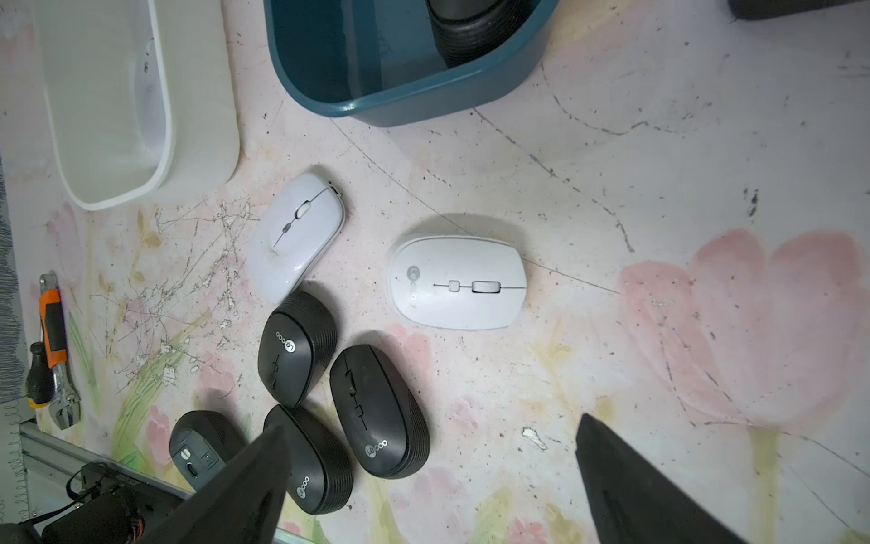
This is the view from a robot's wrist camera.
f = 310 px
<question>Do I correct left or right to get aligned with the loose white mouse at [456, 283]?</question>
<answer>right</answer>
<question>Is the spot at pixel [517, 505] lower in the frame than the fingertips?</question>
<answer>yes</answer>
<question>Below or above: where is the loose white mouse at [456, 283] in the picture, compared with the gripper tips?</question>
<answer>above</answer>
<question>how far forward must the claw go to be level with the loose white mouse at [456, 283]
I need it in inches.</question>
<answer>3.9</answer>
